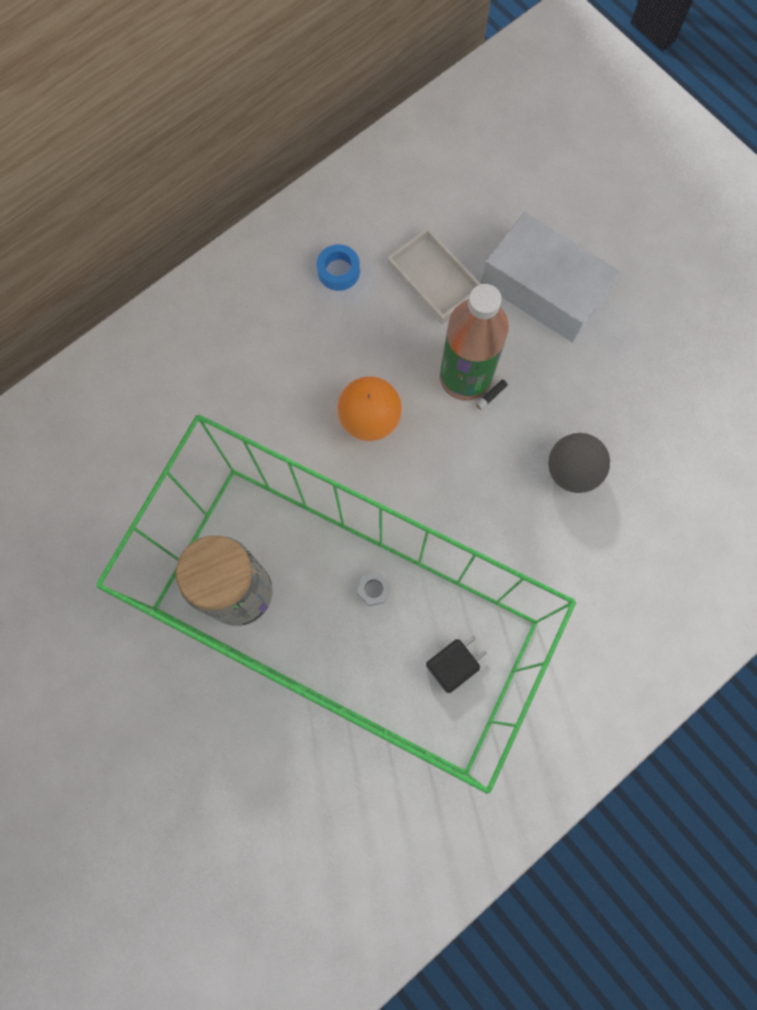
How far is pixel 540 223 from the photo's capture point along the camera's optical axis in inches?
37.36

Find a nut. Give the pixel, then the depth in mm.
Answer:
[374,578], 887 mm

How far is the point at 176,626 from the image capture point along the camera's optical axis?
2.315 ft

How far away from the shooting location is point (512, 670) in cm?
87.5

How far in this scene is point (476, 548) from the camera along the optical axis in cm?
91.2

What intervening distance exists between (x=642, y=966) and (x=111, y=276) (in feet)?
4.809

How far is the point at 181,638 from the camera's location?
2.918 ft

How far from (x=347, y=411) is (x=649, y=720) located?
1.512ft

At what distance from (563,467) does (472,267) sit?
0.287 meters

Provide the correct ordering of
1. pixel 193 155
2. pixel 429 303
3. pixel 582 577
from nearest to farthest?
pixel 582 577 < pixel 429 303 < pixel 193 155

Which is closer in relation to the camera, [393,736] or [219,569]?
[219,569]

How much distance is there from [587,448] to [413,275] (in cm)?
30.6

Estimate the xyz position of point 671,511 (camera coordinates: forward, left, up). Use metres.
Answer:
(0.921, -0.331, -0.007)

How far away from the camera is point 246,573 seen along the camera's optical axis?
29.91 inches

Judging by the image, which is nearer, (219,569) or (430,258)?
(219,569)

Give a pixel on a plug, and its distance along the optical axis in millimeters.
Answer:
(454, 665), 856 millimeters

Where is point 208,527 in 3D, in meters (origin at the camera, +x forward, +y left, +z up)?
(0.919, 0.191, -0.025)

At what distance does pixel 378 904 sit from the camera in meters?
0.825

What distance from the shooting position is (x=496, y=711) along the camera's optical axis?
0.865m
